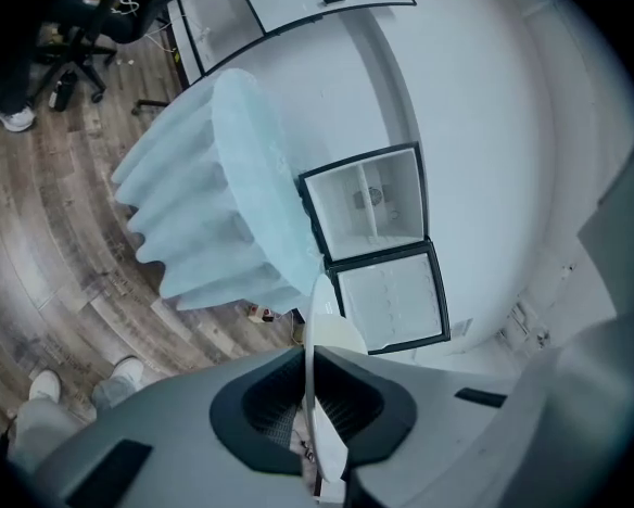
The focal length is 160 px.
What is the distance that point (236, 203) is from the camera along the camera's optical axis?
25.3cm

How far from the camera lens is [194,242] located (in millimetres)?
310

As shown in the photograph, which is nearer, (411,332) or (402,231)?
(411,332)

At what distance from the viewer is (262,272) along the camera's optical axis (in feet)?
1.14

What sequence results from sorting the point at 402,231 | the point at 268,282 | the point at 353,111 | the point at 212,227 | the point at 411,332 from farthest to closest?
the point at 353,111 > the point at 402,231 > the point at 411,332 > the point at 268,282 > the point at 212,227

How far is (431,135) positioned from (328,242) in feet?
3.22

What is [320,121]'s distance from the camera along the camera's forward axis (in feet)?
3.02

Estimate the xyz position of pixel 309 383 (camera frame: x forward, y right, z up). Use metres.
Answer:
(0.090, -0.004, -0.085)

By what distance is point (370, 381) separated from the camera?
0.06 metres

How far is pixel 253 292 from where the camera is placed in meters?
0.40

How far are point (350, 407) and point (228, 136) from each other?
0.40 meters

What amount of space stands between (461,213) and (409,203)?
2.555ft

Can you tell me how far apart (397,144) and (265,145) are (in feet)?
1.43

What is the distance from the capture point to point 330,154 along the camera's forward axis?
101.3cm

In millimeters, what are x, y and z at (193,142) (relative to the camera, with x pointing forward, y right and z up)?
(225, -223, 207)

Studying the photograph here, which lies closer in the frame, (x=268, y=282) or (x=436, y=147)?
(x=268, y=282)

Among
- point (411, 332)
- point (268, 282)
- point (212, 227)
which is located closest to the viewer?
point (212, 227)

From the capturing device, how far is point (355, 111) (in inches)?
34.24

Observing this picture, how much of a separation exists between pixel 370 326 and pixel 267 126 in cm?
80.6

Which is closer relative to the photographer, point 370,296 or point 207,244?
point 207,244

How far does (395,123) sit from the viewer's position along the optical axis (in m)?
0.86

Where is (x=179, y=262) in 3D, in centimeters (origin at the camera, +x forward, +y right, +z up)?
(34.8, -35.5, -1.8)

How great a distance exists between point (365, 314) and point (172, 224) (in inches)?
26.47
